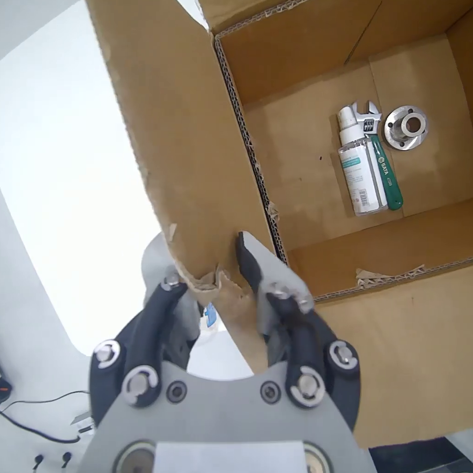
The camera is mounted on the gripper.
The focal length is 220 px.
How broad is the round metal flange located at column 405, row 126? Report lengths in m. -> 0.052 m
How far does the spray bottle located at column 356, row 153 extend at its longest? Report lengths in m. -> 0.143 m
How far from the camera would you say the round metal flange located at column 405, row 126 is? Report lengths in m. -> 0.266 m
Next, the distance between the spray bottle located at column 356, row 153 and the round metal flange located at column 405, row 126. Report lengths in m. -> 0.071 m
Report the point-to-point distance between the white cap located at column 352, row 131 and the cardboard box located at column 228, row 114. Report lengths in m. -> 0.192 m
Looking at this photo, what's the depth of the white cap located at column 352, row 131? Report lengths in m. -> 0.275 m
